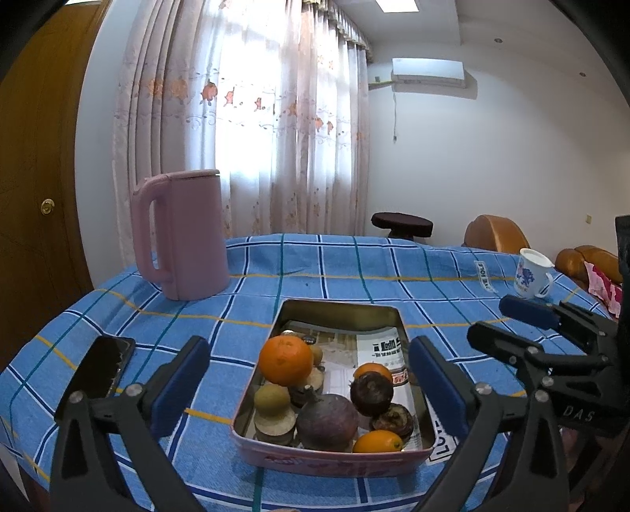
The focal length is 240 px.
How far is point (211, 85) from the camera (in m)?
0.795
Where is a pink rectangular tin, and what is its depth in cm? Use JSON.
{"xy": [338, 310], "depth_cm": 30.4}
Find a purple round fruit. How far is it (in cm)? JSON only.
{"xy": [327, 422], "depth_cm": 14.7}
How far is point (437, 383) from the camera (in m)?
0.077
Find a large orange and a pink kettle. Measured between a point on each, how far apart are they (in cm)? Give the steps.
Large orange: pixel (286, 360), depth ≈ 18.0 cm
Pink kettle: pixel (182, 236), depth ≈ 34.1 cm
Offset across the image ≈ 21.9 cm
Depth offset = 34.1 - 18.0 = 16.1 cm
Straight-line distance = √(offset across the image² + depth offset²) = √(21.9² + 16.1²) = 27.2 cm
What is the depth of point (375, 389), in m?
0.176
